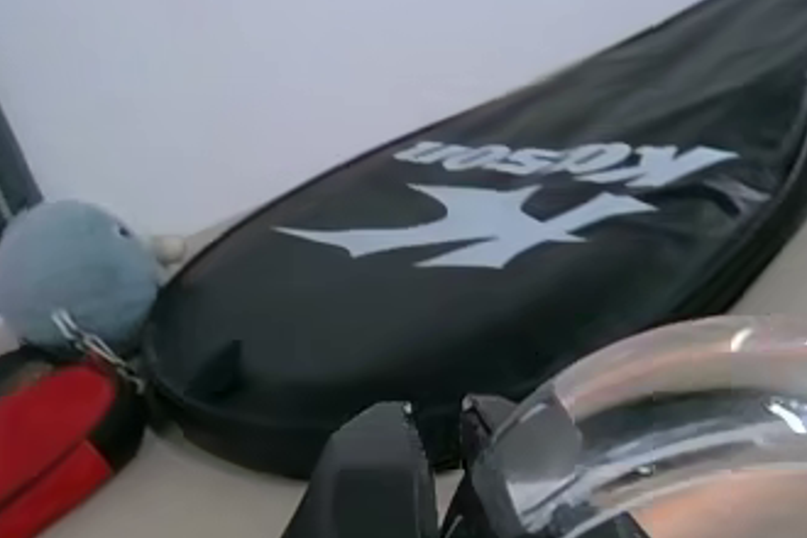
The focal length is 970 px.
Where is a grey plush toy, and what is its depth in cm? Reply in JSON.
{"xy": [72, 277], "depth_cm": 39.4}
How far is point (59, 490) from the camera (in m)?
0.329
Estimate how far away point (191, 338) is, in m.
0.365
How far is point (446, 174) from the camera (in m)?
0.430
